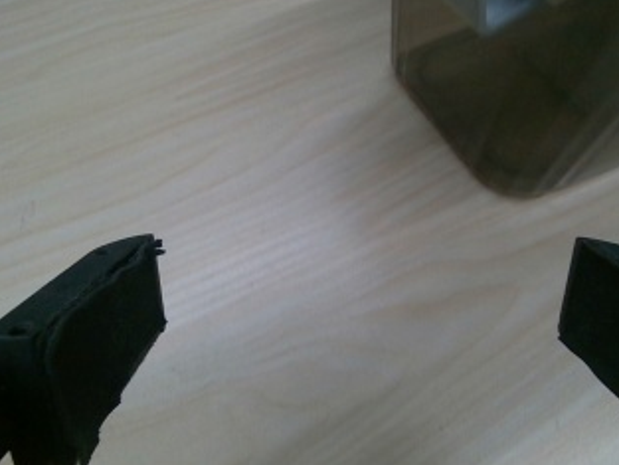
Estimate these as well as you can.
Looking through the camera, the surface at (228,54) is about 27.3cm away.
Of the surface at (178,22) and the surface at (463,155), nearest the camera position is the surface at (463,155).
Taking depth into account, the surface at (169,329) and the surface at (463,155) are 16.5cm apart.
